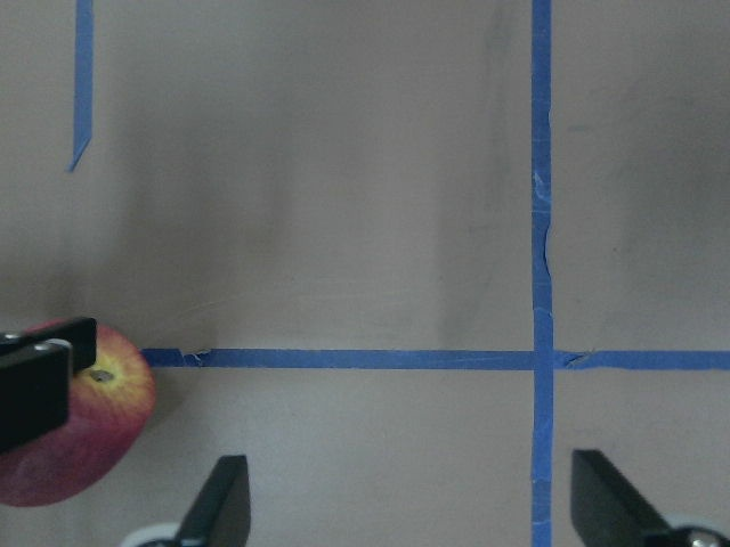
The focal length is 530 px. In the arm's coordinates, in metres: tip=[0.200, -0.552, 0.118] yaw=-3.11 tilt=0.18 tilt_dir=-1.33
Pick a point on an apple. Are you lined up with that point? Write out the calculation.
Apple: pixel (43, 472)
Spot straight below the gripper: (400, 398)
Error right in the picture ≈ -0.134 m
Error up in the picture ≈ -0.011 m
Picture right, in the arm's axes = (cos(yaw), sin(yaw)) = (cos(-3.11), sin(-3.11)) = (-1.000, -0.032)
Picture up, in the arm's axes = (-sin(yaw), cos(yaw)) = (0.032, -1.000)
Move = error right × picture right + error up × picture up = -0.134 × (-1.000, -0.032) + (-0.011) × (0.032, -1.000) = (0.134, 0.015) m
New position = tip + move = (0.200, -0.552) + (0.134, 0.015) = (0.334, -0.537) m
Distance to move = √(0.134² + 0.015²) = 0.135 m
Lined up (within 0.02 m)? 0.135 ≥ 0.02, so no
